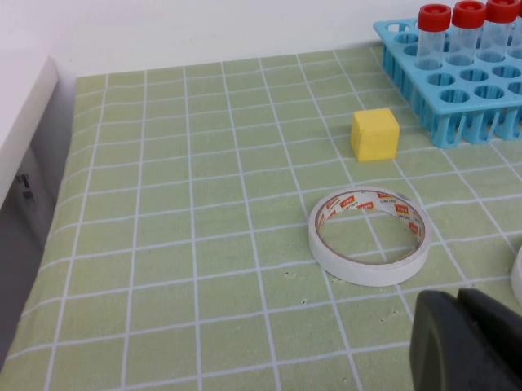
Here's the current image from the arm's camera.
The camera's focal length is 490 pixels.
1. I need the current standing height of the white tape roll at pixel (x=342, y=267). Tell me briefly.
It's 1.9 centimeters tall.
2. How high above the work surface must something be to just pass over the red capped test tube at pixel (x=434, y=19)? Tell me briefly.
Its top is 10.9 centimeters up.
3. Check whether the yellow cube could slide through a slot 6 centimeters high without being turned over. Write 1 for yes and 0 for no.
1
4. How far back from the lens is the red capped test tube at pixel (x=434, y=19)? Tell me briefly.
Close to 47.6 centimeters.
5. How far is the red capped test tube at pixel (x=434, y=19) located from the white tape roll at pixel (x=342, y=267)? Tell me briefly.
I'd say 26.8 centimeters.
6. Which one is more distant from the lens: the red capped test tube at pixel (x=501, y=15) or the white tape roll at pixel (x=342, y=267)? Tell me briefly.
Probably the red capped test tube.
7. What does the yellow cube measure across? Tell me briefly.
About 4.6 centimeters, judging by the image.
